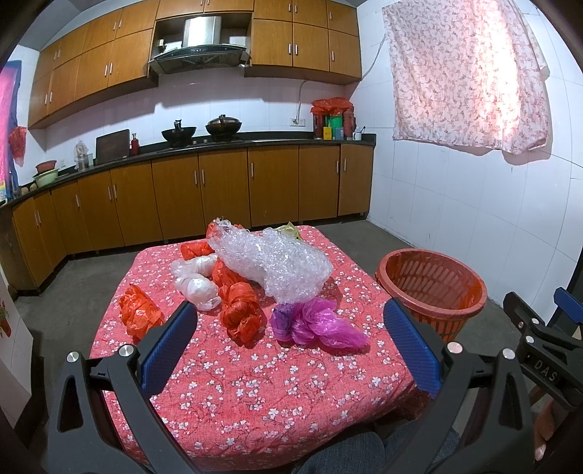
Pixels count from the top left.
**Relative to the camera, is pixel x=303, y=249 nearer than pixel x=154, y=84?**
Yes

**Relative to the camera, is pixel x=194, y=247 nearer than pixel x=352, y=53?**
Yes

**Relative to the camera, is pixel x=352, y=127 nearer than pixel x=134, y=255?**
No

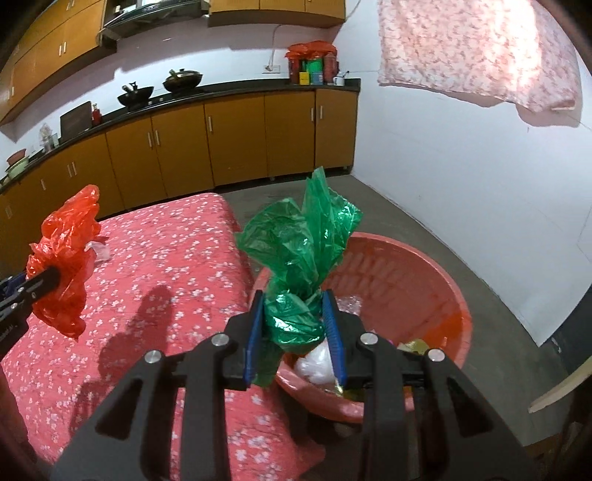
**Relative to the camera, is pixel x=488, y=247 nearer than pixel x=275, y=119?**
Yes

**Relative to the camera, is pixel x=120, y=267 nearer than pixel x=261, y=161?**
Yes

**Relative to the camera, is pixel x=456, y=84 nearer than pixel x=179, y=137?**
Yes

